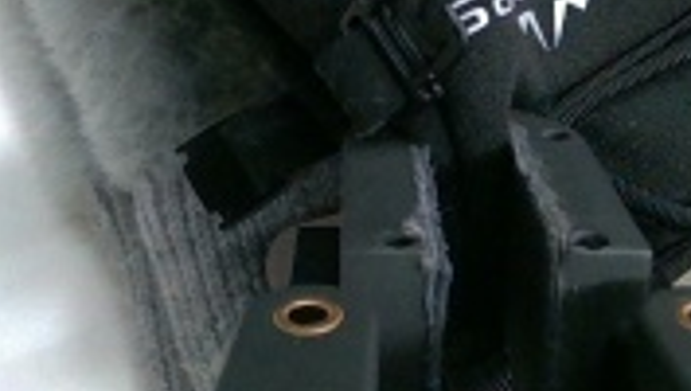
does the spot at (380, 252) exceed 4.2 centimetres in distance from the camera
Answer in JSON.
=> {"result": true}
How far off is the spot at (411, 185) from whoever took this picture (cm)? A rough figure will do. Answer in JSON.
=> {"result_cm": 9}
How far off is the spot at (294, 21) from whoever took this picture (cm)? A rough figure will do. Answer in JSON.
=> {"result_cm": 10}
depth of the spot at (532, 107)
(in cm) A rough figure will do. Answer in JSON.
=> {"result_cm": 11}
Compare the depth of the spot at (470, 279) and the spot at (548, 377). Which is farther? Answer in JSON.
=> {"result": "spot at (470, 279)"}
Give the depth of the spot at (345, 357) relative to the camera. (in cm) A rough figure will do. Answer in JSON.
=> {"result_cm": 7}
